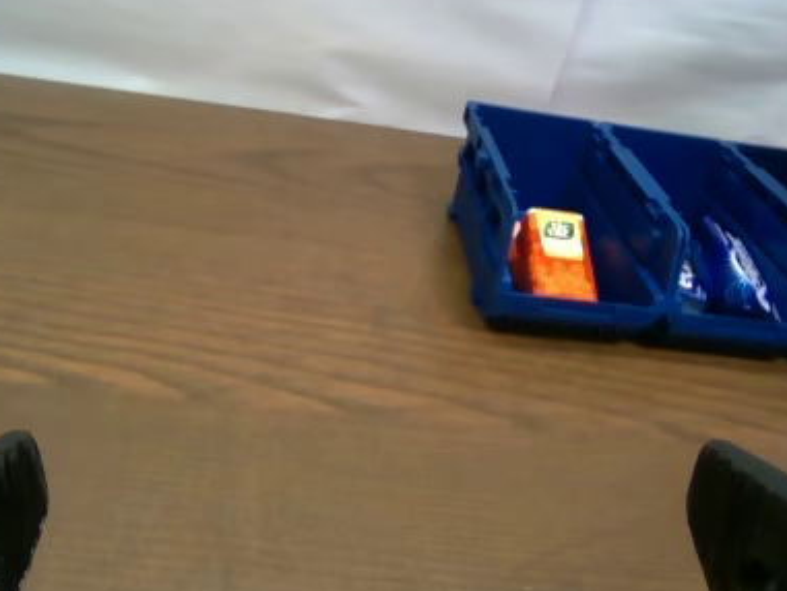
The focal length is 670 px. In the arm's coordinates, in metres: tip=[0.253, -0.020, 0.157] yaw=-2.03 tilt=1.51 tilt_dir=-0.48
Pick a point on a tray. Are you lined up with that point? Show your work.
Tray: at (502, 220)
Going straight down, the gripper lands: below the image
Error right in the image ~ 0.083 m
Error up in the image ~ 0.264 m
Image right, in the arm's axes = (cos(yaw), sin(yaw)) = (cos(-2.03), sin(-2.03)) = (-0.443, -0.896)
Image up, in the arm's axes = (-sin(yaw), cos(yaw)) = (0.896, -0.443)
Move = error right * image right + error up * image up = 0.083 * (-0.443, -0.896) + 0.264 * (0.896, -0.443) = (0.200, -0.191) m
Goal = tip + move = (0.253, -0.020) + (0.200, -0.191) = (0.453, -0.211) m
Length of the move = sqrt(0.200**2 + (-0.191)**2) = 0.277 m
Lined up (within 0.02 m)? 0.277 >= 0.02, so no
